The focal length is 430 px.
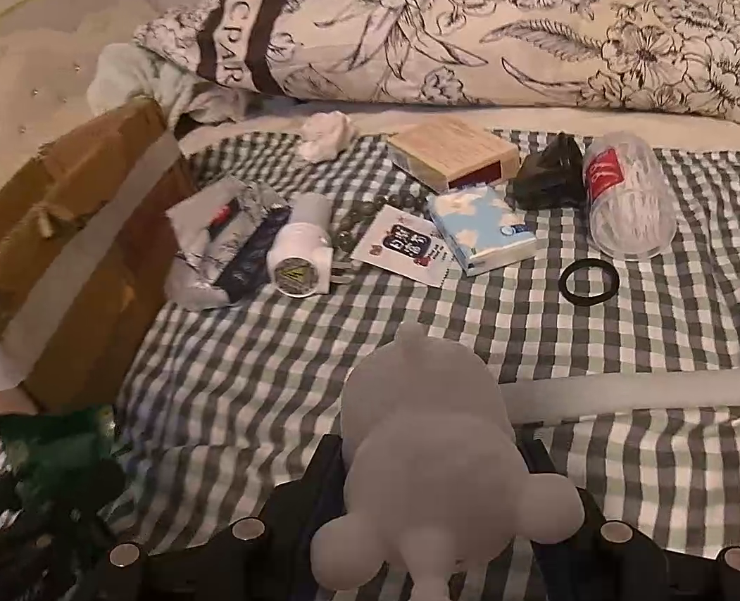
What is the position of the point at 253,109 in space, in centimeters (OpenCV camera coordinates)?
(-20.3, -32.2, 66.7)

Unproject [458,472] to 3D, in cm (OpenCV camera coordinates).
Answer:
(1.6, 3.2, 7.4)

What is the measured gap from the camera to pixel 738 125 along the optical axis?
36.1cm

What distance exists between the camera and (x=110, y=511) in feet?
0.71

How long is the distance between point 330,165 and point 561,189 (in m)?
0.24

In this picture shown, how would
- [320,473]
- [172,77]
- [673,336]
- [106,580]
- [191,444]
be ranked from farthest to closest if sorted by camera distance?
[172,77], [191,444], [673,336], [320,473], [106,580]

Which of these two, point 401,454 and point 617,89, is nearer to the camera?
point 401,454

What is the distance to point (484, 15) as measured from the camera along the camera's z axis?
401 mm

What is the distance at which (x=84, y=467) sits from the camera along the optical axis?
15.7 cm

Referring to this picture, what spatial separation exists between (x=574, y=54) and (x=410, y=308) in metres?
0.36

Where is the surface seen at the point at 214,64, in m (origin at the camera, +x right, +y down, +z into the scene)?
(-0.230, -0.334, 0.524)

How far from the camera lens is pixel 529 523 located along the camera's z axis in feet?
0.23

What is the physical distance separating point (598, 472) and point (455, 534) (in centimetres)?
13.5

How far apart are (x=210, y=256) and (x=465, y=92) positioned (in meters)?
0.34

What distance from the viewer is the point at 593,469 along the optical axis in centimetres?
17.0

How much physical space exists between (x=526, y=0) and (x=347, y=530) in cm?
52.9

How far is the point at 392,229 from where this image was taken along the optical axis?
1.027ft

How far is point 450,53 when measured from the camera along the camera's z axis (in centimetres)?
42.7

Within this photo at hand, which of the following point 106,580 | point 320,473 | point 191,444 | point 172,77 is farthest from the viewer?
point 172,77

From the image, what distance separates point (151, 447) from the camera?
25.0cm

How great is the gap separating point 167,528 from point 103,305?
16.2 centimetres

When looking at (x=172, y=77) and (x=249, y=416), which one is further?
(x=172, y=77)
